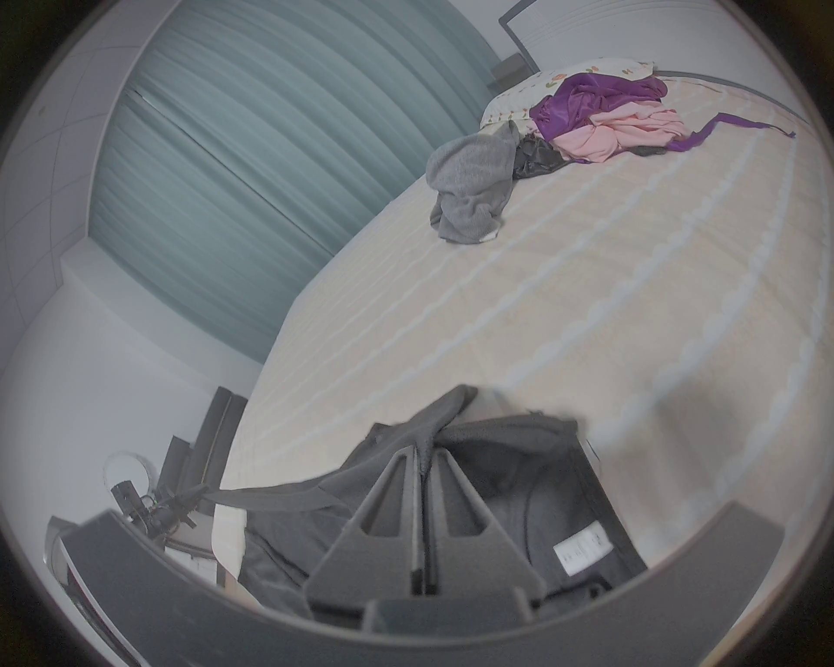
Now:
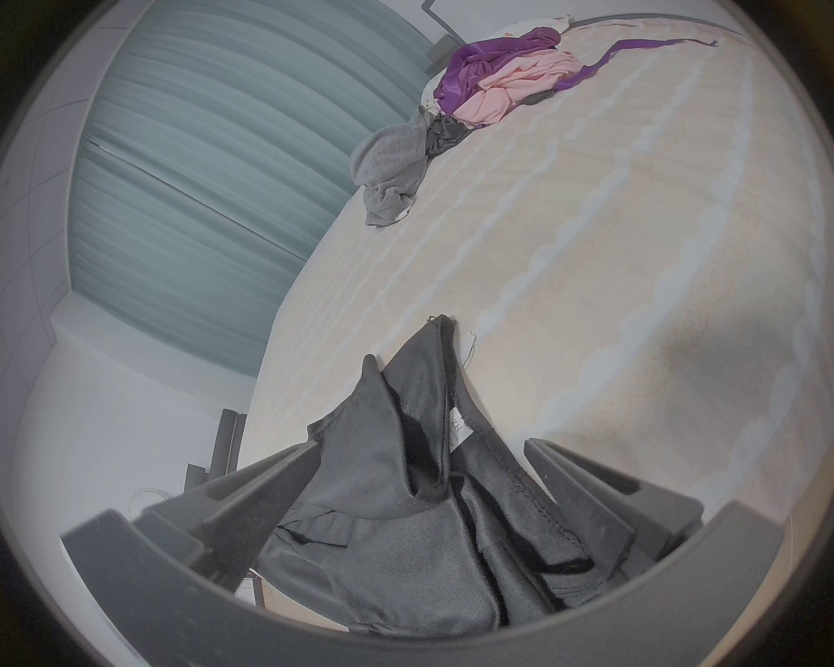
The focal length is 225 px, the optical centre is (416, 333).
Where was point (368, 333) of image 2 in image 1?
[451, 375]
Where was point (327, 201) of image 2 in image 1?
[366, 198]
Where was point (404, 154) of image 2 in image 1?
[493, 169]
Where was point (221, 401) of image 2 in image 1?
[218, 378]
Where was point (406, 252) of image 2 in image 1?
[505, 286]
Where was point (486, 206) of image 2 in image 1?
[619, 265]
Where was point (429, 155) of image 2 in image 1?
[515, 176]
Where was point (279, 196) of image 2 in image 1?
[318, 182]
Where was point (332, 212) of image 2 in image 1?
[369, 210]
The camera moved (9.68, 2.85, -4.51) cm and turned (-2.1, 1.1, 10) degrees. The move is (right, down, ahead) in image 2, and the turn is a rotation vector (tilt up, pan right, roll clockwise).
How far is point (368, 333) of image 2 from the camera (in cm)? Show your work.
Match in image 1: (451, 375)
Lens distortion: small
Without the rotation = (451, 375) rotated by (2.1, -1.1, -10) degrees = (452, 360)
Disparity in x = 452 - 368 = 84 px
Pixels from centre = 452 - 416 = 36 px
Depth = (focal length * move right - pixels from centre * move ahead) / disparity = (225 * 9.68 - 36 * (-4.51)) / 84 = (2178 - (-162.36)) / 84 = 2340.36 / 84 = 27.9 cm
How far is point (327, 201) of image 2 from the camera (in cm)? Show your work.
Match in image 1: (366, 198)
Lens distortion: too large to triangulate
Depth by eye ~ 131.7 cm
